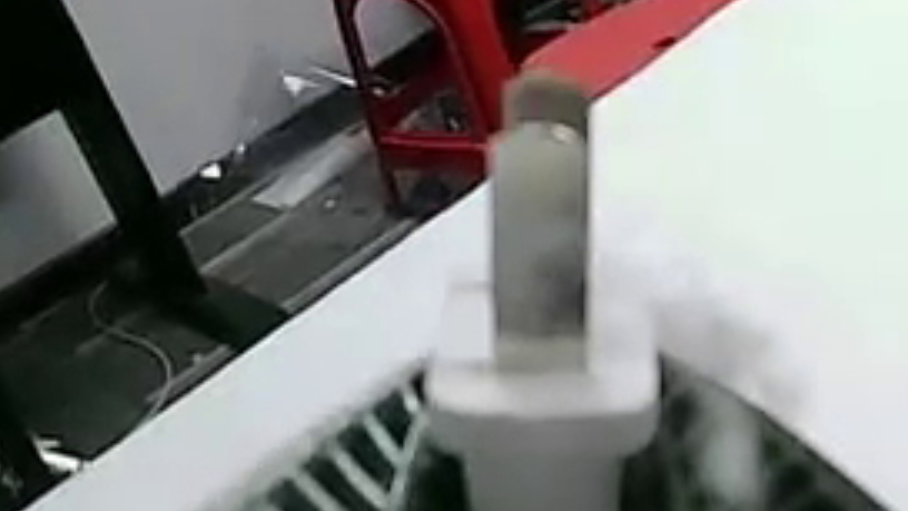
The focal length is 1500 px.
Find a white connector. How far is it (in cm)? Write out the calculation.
Location: (542, 375)
Endpoints: (436, 429), (618, 469)
Span in pixels = √((618 - 436)² + (469 - 429)²) = 186 px
Real span ≈ 1.4 cm
Distance from the camera = focal length × real span / span in pixels = 1500 × 1.4 / 186 = 11.3 cm
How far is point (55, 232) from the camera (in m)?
2.113
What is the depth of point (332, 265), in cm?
208.5
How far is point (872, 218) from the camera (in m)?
0.528
